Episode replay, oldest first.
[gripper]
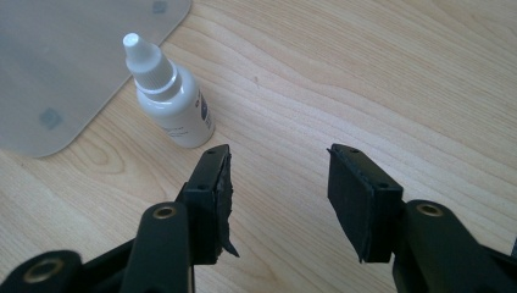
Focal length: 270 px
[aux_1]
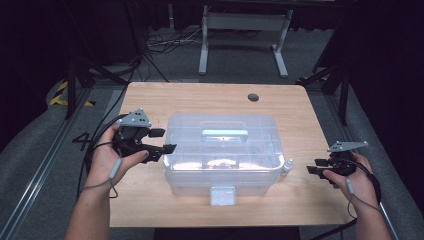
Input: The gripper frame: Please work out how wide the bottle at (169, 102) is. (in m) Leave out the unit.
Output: 0.030
